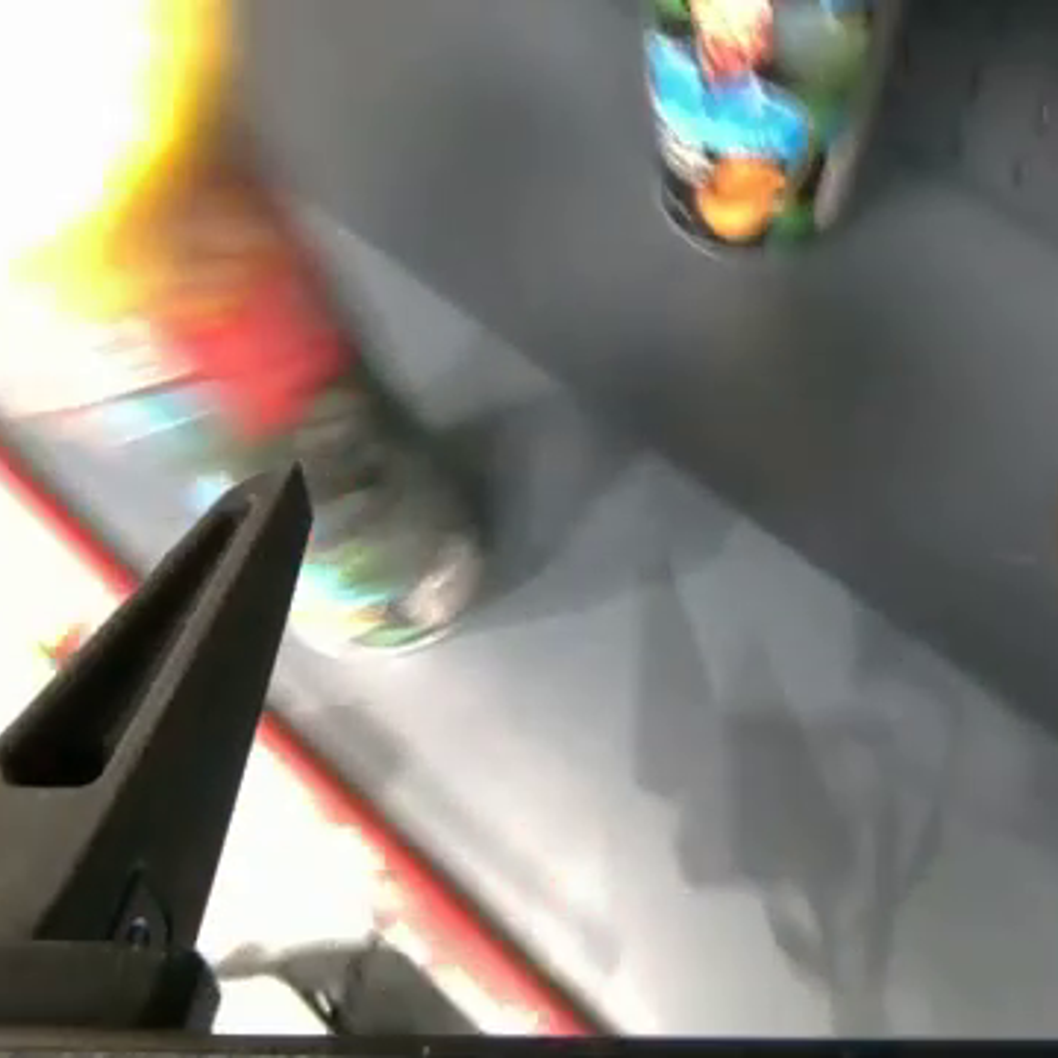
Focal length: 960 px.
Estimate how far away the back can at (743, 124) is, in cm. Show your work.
Physical span ≈ 7.2 cm
Endpoints: (653, 124), (871, 124)
Span in the image = 871 - 653 = 218 px
Depth = focal length · physical span / span in the image = 960 · 7.2 / 218 = 31.7 cm
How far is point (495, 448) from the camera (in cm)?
34.7
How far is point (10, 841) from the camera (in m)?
0.069
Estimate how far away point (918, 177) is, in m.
0.378
